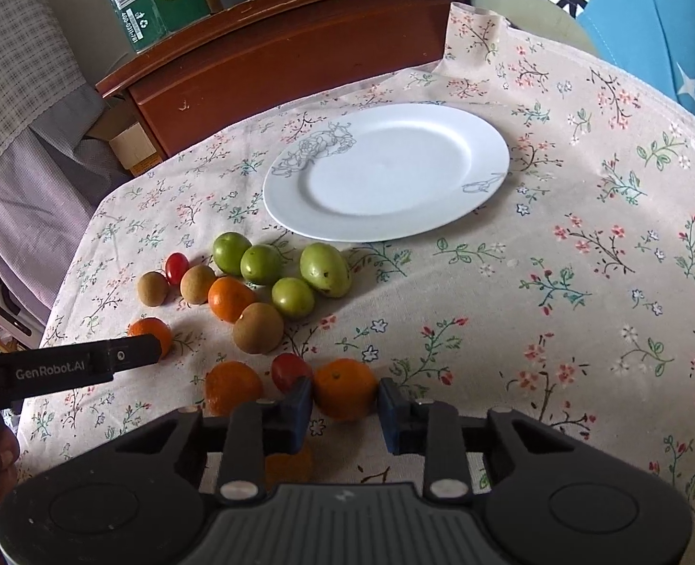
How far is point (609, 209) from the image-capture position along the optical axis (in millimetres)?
203

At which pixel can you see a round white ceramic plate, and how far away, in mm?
(386, 171), 283 mm

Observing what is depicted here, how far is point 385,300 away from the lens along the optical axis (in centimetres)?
20.7

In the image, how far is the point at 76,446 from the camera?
7.48 inches

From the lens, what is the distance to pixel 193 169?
398 millimetres

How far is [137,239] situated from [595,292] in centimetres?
41.6

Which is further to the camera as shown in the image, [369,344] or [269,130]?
[269,130]

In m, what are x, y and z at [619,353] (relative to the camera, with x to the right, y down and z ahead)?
(0.141, 0.035, 0.142)

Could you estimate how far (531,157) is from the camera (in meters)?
0.260

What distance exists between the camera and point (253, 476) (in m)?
0.060

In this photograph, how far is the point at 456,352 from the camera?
6.82 inches

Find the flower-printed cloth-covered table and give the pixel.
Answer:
(587, 291)

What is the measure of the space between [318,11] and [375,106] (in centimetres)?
14.0

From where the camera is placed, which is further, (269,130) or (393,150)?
(269,130)

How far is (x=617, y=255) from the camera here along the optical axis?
0.587ft

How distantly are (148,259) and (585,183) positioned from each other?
0.387m

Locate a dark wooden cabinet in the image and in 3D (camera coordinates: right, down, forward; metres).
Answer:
[276, 70], at (-0.087, -0.267, 0.384)

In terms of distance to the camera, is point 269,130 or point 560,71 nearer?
point 560,71

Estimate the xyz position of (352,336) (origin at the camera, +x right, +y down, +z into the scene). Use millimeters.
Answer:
(3, 30, 196)

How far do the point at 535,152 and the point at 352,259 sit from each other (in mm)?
190
